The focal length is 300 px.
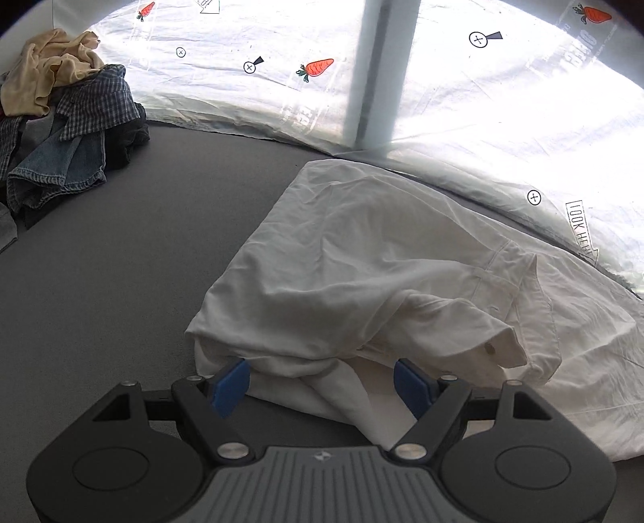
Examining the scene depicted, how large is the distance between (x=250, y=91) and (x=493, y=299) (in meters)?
0.553

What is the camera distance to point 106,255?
27.7cm

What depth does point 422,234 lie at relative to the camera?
25.3cm

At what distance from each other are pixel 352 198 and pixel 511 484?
23.5 cm

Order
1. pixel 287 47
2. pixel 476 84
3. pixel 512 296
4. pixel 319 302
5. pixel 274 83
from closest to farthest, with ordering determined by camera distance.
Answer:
pixel 319 302 < pixel 512 296 < pixel 476 84 < pixel 287 47 < pixel 274 83

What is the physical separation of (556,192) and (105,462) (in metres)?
0.613

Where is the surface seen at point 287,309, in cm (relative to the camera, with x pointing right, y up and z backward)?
(-2.2, -1.1, -19.3)

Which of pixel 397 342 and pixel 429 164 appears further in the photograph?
pixel 429 164

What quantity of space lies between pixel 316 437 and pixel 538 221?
503 millimetres

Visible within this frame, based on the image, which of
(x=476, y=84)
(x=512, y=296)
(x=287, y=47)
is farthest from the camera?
(x=287, y=47)

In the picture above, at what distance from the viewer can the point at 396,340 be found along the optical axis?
0.186 m

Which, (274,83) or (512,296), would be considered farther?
(274,83)

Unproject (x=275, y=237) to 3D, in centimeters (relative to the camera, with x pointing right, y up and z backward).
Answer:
(-3.7, 4.4, -23.4)

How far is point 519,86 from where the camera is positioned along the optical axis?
0.941 feet

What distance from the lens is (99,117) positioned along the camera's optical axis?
0.330 meters

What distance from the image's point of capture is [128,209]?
33.5 centimetres

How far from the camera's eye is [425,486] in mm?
48

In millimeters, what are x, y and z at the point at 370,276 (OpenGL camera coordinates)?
(34, 13, -212)

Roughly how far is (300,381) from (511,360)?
0.153 meters

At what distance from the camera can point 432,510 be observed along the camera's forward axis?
41mm

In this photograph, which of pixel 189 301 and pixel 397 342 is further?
pixel 189 301

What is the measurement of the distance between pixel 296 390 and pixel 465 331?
122mm

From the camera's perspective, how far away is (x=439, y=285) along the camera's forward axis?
8.31 inches
